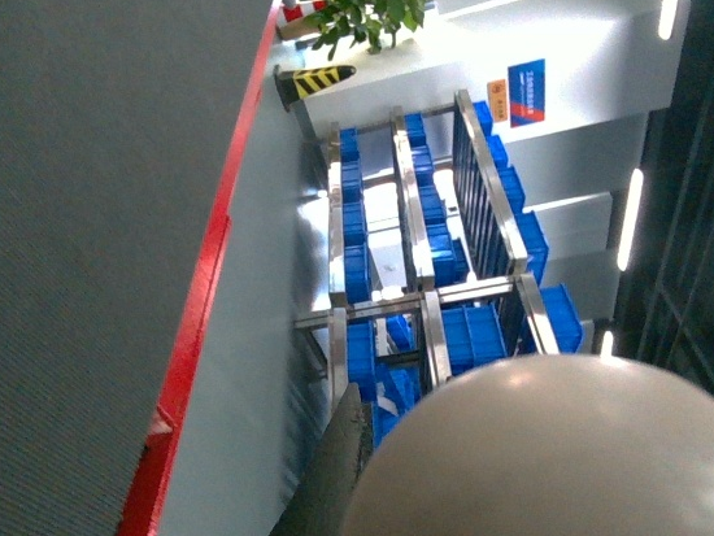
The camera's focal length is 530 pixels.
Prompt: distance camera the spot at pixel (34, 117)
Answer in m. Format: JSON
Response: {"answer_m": 0.264}

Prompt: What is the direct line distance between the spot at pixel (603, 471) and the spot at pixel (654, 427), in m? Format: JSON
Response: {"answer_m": 0.010}

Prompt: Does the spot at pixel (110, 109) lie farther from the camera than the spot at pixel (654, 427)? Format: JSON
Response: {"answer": true}

